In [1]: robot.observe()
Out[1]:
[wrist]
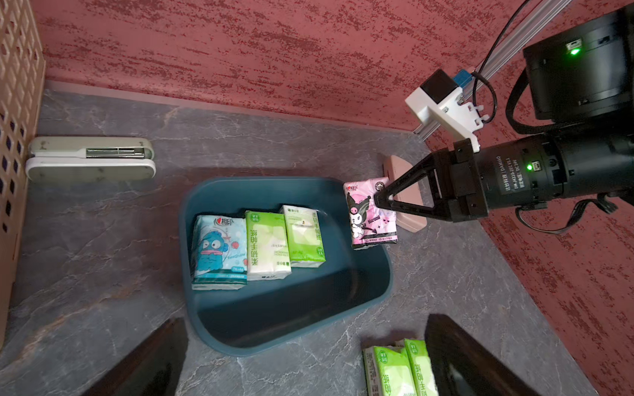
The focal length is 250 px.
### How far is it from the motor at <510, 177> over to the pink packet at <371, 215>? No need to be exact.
Approximately 13 cm.

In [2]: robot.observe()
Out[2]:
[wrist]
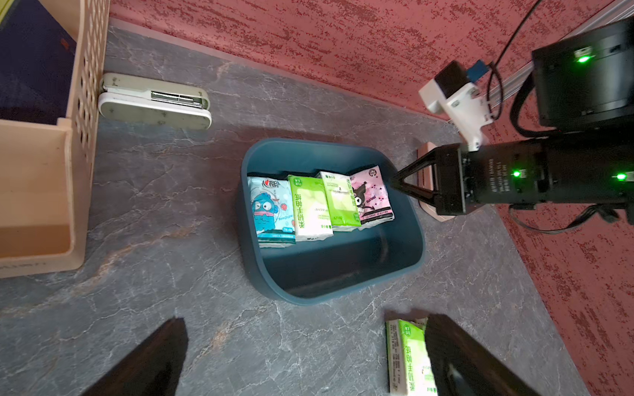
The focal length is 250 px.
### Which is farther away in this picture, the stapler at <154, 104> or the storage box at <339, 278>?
It's the storage box.

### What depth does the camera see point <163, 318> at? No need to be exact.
Around 22 cm.

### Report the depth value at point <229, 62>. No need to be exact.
I'd estimate 37 cm.

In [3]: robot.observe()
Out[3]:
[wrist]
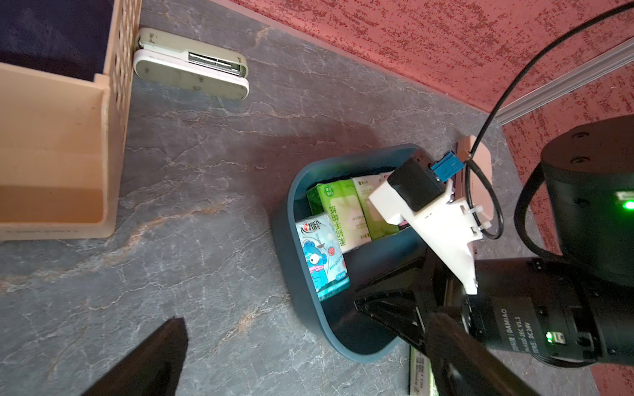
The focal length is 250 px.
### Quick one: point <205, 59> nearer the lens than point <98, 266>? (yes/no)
No

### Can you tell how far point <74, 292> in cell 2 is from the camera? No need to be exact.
It's 19 cm away.

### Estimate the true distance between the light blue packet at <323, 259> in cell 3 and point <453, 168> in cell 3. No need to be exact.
About 13 cm.

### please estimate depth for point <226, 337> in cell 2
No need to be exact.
24 cm, roughly.

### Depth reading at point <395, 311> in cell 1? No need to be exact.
Maybe 38 cm.

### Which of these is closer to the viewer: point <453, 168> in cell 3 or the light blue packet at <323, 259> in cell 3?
The nearer one is point <453, 168> in cell 3.

